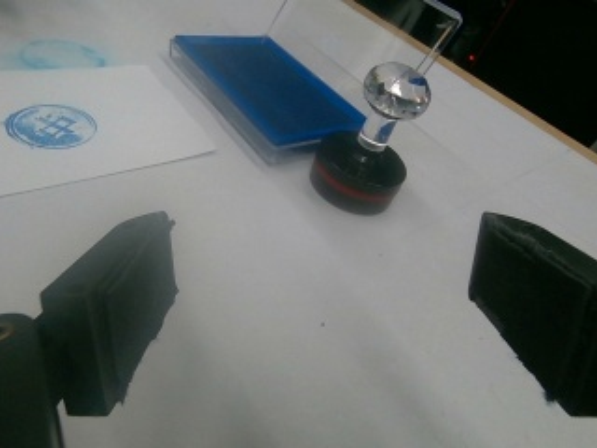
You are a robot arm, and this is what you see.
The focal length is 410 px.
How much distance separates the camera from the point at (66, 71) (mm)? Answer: 245 millimeters.
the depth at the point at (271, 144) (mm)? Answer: 230 millimeters.
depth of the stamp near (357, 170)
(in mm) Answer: 217 millimeters.
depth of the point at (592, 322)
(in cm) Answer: 6.7 centimeters.
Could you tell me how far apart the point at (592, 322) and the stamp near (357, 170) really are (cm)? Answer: 15.8 centimeters.
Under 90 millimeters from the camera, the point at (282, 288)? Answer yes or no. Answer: No.
